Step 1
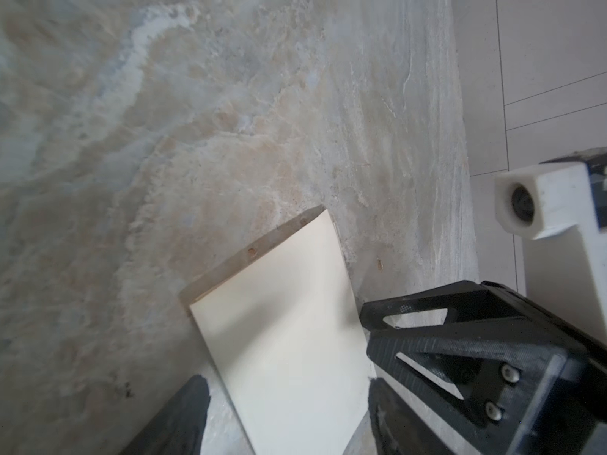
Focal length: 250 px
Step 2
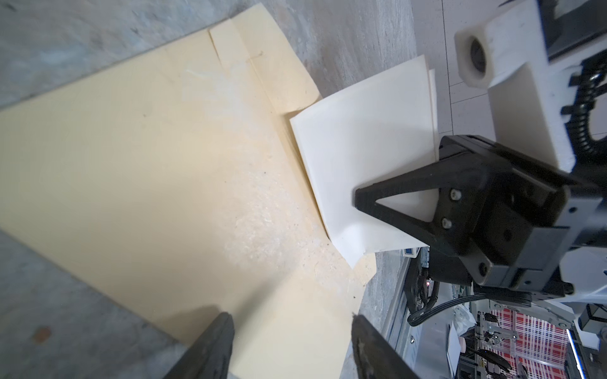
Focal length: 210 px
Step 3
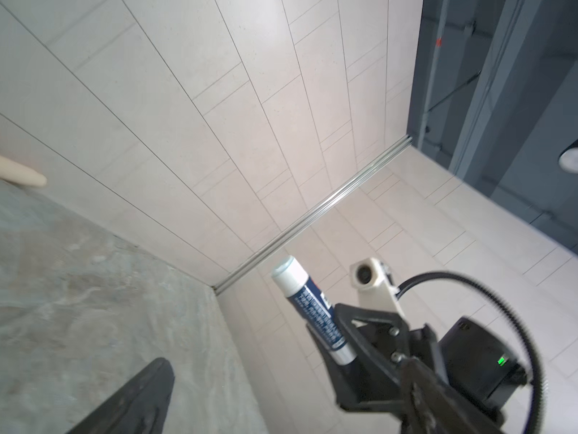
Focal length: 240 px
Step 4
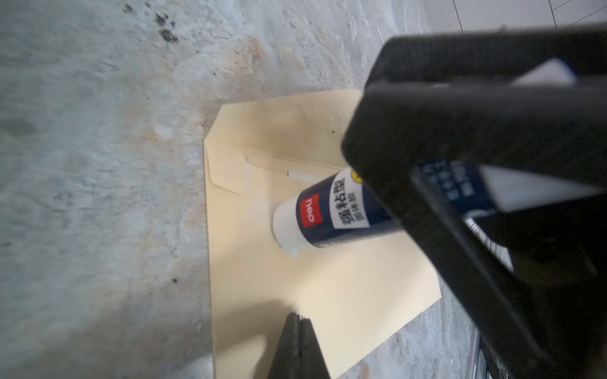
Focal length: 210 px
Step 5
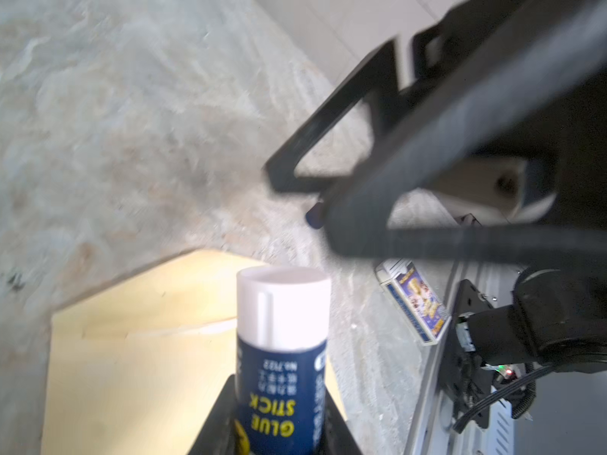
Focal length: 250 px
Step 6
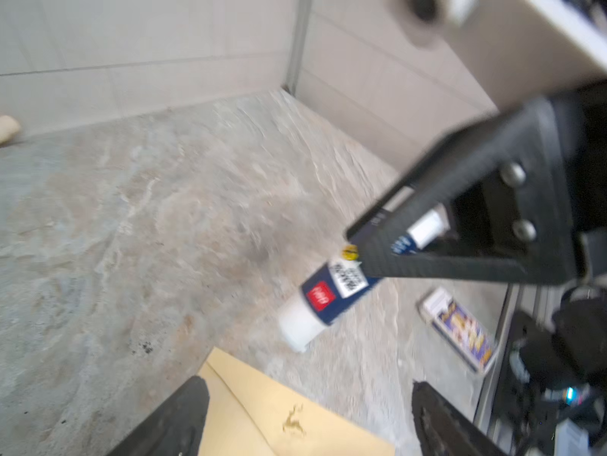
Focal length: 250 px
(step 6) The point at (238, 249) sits 14.7 in from the camera.
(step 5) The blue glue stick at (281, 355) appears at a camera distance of 2.2 in.
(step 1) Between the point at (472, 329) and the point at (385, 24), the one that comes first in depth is the point at (472, 329).
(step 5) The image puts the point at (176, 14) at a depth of 15.8 in.
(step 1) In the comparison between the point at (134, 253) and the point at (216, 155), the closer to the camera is the point at (134, 253).
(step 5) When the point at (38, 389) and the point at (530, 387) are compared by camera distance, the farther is the point at (530, 387).
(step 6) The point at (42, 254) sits 12.0 in from the camera.
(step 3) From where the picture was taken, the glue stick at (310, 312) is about 7.0 in away.
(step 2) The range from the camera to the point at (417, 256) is 13.4 in.
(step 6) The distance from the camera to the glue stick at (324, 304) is 4.7 in.
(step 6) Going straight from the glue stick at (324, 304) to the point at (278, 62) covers 30.2 in.
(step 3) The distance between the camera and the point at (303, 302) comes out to 6.9 in.
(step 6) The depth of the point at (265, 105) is 26.4 in.
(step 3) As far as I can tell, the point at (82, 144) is 18.4 in from the camera.
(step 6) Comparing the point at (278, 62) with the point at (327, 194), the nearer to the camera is the point at (327, 194).
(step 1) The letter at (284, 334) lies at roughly 5.0 in from the camera.
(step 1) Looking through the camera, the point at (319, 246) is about 6.0 in away.
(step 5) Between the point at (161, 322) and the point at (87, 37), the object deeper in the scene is the point at (87, 37).
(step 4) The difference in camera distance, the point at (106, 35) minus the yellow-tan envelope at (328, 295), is -1.6 in.
